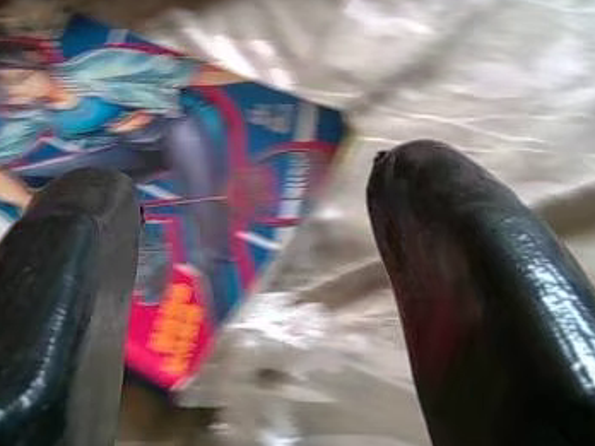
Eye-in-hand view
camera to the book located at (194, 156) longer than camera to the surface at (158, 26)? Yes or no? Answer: no
